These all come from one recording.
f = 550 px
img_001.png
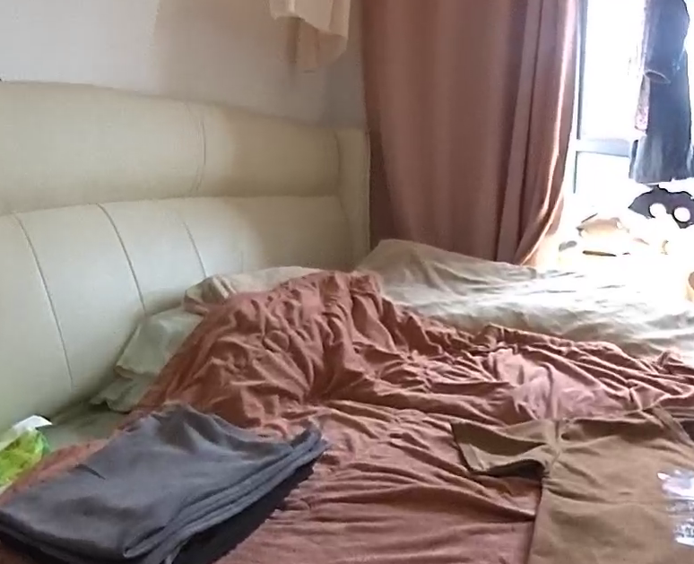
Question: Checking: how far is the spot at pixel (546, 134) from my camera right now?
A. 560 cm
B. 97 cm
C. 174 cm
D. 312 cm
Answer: C

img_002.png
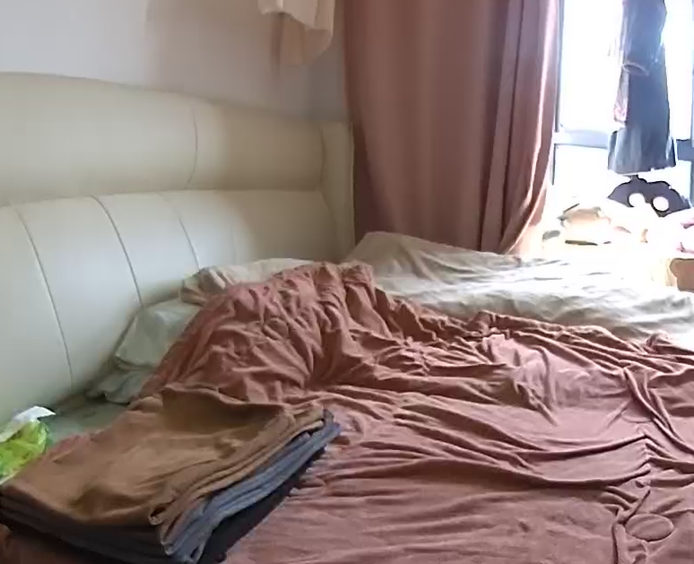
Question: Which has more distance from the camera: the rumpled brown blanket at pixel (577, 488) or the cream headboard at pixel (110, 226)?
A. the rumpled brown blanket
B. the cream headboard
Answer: B

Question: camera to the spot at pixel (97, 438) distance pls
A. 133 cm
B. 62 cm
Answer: B

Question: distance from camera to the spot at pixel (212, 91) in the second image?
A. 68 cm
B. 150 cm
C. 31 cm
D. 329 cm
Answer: B

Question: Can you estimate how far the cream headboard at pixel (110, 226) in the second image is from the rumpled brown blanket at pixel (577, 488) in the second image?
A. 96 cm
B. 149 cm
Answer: A

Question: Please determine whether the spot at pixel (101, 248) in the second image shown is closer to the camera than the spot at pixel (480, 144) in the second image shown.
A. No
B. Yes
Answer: B

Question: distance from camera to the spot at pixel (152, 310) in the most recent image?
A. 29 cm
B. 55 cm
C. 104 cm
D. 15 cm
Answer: C

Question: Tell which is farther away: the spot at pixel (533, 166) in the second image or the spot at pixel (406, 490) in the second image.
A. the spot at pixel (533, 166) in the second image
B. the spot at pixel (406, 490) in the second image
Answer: A

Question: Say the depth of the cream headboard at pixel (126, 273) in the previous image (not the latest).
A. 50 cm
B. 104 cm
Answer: B

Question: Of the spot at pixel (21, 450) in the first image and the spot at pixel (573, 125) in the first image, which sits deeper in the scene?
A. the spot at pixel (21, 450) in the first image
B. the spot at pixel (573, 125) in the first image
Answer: B

